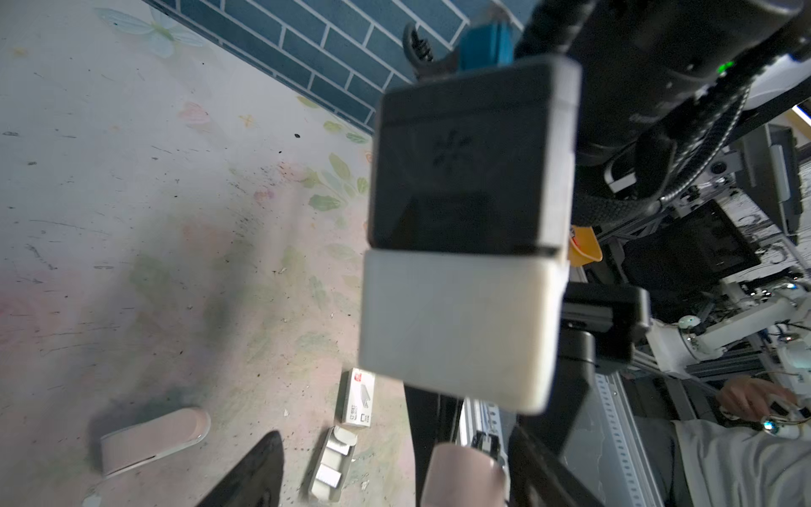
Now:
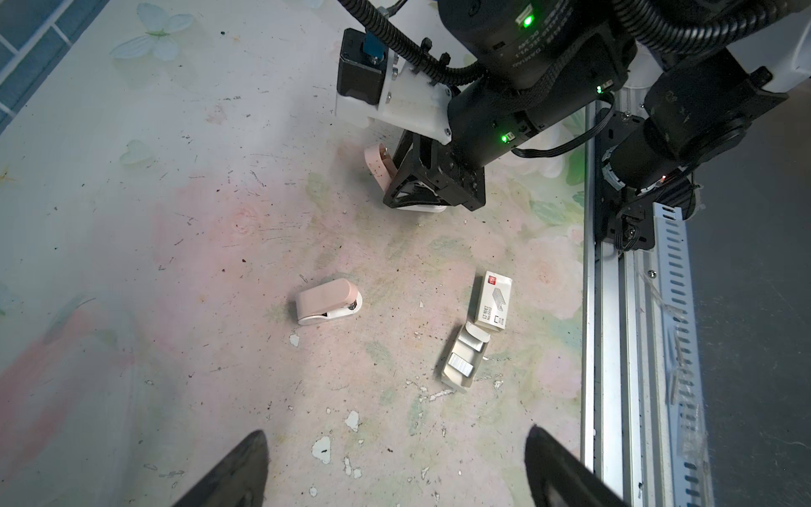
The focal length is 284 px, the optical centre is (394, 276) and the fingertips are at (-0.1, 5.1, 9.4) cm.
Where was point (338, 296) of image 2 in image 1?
[178, 434]
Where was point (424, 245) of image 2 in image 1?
[290, 343]
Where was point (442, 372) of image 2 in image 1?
[309, 490]
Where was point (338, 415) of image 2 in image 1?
out of view
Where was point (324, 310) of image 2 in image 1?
[152, 454]
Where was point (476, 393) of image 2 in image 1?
[344, 502]
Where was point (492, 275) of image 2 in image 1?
[358, 372]
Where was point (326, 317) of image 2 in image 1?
[153, 459]
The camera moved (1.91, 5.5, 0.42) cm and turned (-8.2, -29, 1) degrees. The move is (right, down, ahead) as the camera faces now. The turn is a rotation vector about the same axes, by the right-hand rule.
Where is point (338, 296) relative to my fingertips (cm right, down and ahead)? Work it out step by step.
In image 1: (178, 434)
Lens distortion: small, but non-square pixels can throw off triangulation
Depth ≈ 25.9 cm
Right of the camera = (x − centre x) × depth / focal length = (338 − 394) × 25.9 / 284 = -5.1 cm
Down from the camera = (y − centre y) × depth / focal length = (296 − 276) × 25.9 / 284 = 1.8 cm
From the fingertips = (right, down, depth) − fingertips = (-5.1, 1.8, 25.9) − (-0.1, 5.1, 9.4) = (-5.0, -3.3, 16.5) cm
Would the fingertips close on that exact spot? no
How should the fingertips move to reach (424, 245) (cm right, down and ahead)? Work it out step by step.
In image 1: (290, 343)
Lens distortion: small, but non-square pixels can throw off triangulation
Depth ≈ 33.2 cm
Right of the camera ≈ 3.5 cm
Down from the camera ≈ -3.3 cm
From the fingertips = (right, down, depth) − fingertips = (3.5, -3.3, 33.2) − (-0.1, 5.1, 9.4) = (3.6, -8.4, 23.8) cm
Would the fingertips close on that exact spot? no
